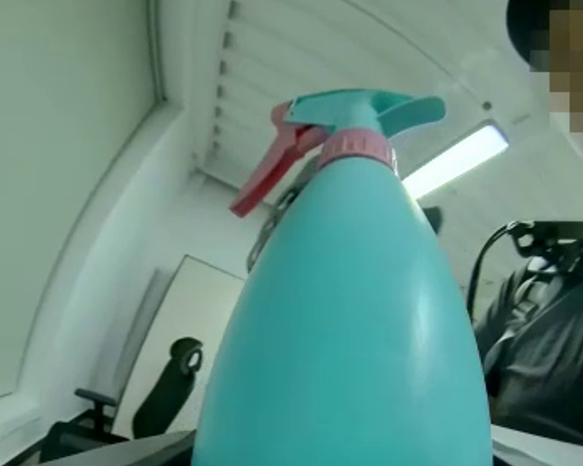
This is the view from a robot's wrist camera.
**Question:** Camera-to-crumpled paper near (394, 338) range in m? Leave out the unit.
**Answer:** not visible

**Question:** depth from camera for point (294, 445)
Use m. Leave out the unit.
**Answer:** 0.04

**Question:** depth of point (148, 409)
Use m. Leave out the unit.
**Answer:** 1.09

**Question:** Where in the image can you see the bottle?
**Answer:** (342, 413)

